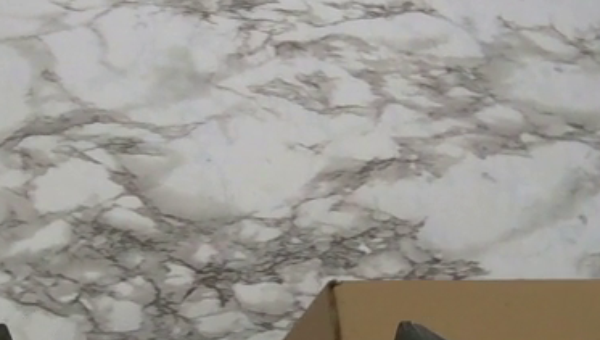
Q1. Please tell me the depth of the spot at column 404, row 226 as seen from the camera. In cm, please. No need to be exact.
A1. 51 centimeters

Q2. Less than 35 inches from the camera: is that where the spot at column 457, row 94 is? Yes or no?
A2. Yes

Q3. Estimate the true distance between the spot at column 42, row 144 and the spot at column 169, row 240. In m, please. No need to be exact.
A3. 0.11 meters

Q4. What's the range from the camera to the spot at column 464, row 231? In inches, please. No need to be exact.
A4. 20 inches

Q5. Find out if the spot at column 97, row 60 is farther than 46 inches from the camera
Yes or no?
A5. No

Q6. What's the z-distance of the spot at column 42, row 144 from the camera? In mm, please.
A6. 467 millimeters

